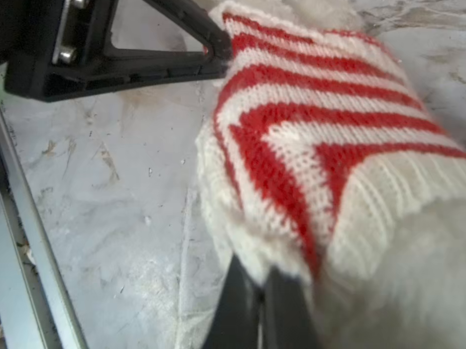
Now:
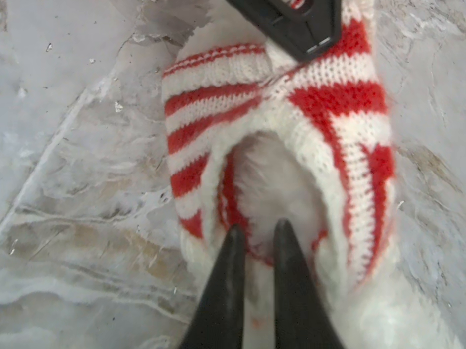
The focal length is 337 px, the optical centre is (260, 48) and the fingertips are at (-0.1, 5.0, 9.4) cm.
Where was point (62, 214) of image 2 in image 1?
[215, 307]
